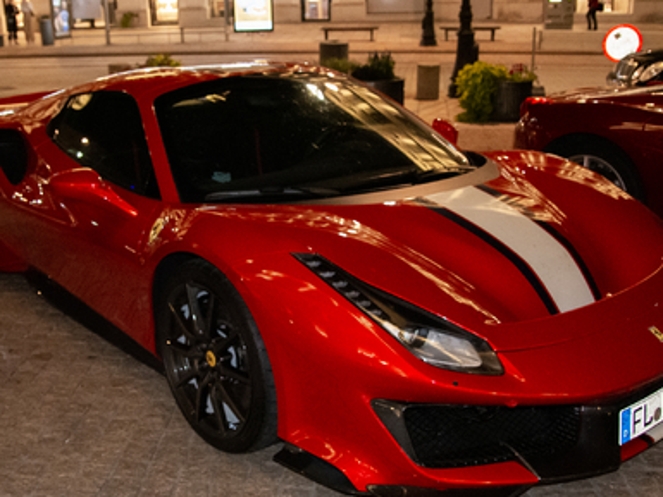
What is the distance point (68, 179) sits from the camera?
3.58m

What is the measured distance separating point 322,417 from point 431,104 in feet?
37.3

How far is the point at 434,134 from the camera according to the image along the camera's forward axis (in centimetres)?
424

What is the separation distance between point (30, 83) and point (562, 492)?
16.7 m

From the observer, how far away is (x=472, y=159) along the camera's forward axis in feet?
13.5

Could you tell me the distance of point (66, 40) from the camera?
96.7 ft

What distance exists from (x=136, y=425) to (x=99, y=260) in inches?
31.2

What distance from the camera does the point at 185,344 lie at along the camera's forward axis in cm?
333

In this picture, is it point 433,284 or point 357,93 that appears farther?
point 357,93

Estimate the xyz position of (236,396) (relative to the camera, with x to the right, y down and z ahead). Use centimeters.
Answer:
(-36, 57, 314)

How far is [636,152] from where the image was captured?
5289 millimetres

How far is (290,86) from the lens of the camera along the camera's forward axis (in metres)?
4.05

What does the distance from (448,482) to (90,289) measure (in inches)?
85.1

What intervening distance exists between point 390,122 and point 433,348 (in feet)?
5.88

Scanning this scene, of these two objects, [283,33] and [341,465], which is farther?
[283,33]

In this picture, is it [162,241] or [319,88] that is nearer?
[162,241]

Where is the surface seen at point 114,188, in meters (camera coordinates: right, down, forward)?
(-0.98, -0.27, 3.68)

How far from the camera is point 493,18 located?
31.7 m

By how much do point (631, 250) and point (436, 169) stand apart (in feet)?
3.11

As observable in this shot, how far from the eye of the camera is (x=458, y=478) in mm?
2564

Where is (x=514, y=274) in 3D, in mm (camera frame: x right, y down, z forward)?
(644, 92, 2949)

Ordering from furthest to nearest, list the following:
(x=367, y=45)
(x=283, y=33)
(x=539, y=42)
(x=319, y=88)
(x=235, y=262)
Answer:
(x=283, y=33) > (x=367, y=45) > (x=539, y=42) > (x=319, y=88) > (x=235, y=262)

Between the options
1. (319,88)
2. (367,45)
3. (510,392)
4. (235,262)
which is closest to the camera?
(510,392)
